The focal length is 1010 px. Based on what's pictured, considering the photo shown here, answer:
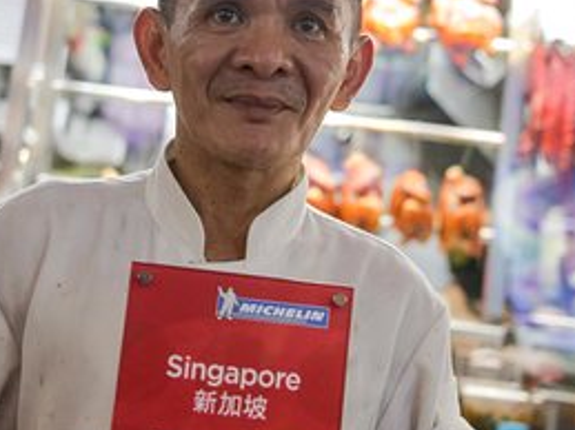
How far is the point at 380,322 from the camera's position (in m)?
1.29

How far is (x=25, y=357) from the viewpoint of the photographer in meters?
1.22

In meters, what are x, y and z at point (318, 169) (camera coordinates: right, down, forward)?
(0.12, -0.19, 4.12)

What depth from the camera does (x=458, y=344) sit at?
13.1ft

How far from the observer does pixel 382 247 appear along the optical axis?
1.37 meters

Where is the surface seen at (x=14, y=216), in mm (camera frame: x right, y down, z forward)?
(-347, 2, 1261)

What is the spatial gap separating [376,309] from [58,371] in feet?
1.32

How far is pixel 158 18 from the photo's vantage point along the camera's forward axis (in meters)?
1.31

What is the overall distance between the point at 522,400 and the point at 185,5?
2296 millimetres

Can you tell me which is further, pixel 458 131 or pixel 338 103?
pixel 458 131

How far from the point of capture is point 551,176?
14.6 feet

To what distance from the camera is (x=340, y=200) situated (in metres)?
4.14

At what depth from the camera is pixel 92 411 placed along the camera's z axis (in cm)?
119

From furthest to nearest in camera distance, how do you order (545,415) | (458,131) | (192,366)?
(458,131), (545,415), (192,366)

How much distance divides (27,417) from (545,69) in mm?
3328

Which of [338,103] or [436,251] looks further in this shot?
[436,251]

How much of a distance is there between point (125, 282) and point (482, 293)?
326 centimetres

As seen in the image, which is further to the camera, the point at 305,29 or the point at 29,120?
the point at 29,120

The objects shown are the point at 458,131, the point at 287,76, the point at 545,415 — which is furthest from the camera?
the point at 458,131

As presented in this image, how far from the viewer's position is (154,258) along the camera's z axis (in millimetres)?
1273

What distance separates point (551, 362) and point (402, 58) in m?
1.58

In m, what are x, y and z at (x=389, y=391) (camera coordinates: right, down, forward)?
(0.13, 0.22, 1.30)

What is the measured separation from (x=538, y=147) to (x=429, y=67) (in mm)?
686
